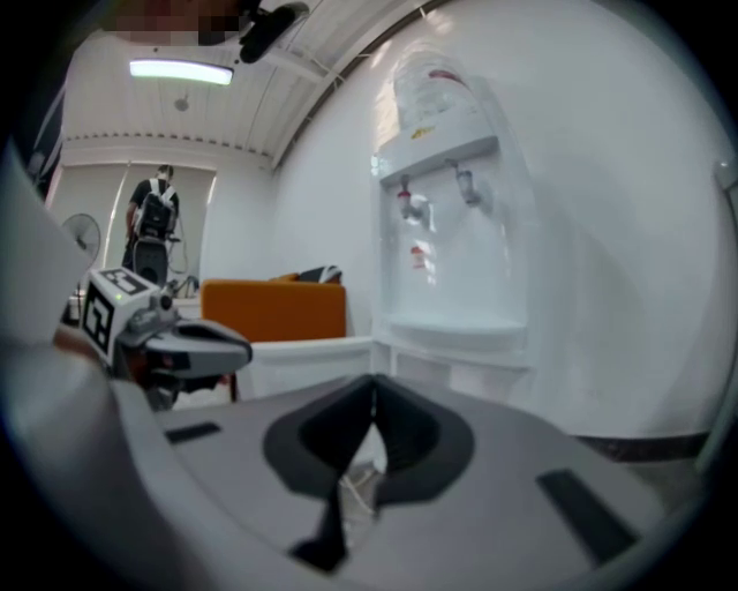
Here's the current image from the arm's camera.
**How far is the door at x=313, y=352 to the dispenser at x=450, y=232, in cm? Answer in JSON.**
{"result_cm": 33.8}

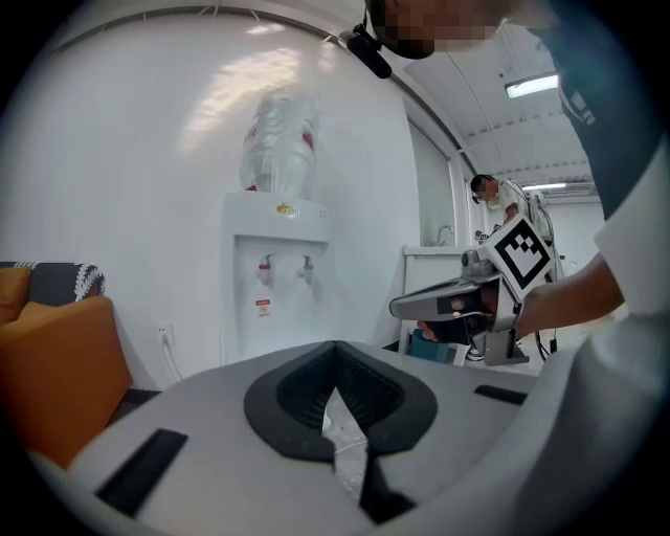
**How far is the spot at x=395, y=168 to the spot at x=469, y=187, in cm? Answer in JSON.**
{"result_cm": 279.7}

